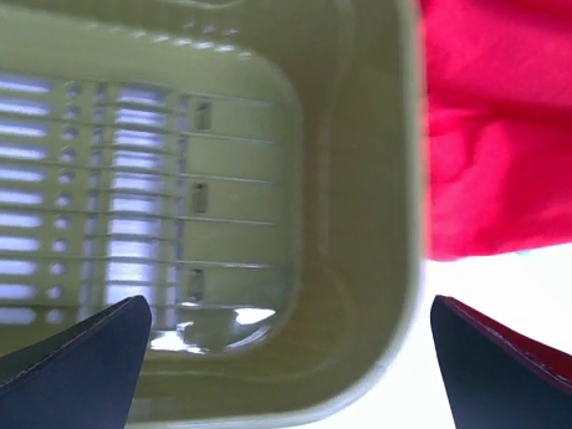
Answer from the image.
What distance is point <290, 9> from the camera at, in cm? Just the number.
33.5
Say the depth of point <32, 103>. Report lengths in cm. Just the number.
34.3
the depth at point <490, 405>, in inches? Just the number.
4.0
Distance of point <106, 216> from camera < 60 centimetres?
Yes.
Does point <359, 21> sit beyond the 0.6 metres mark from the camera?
No.
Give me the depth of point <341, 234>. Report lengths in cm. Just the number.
31.6
